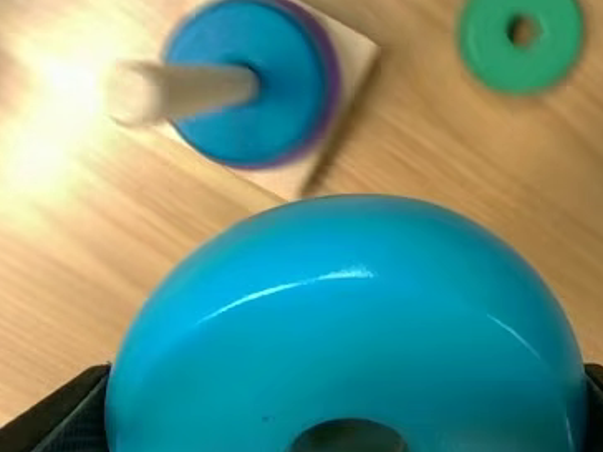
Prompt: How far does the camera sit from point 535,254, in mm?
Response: I'd say 323 millimetres.

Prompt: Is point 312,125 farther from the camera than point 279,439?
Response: Yes.

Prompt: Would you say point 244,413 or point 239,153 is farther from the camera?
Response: Point 239,153 is the farther one.

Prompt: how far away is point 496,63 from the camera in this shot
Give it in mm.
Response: Roughly 284 millimetres.

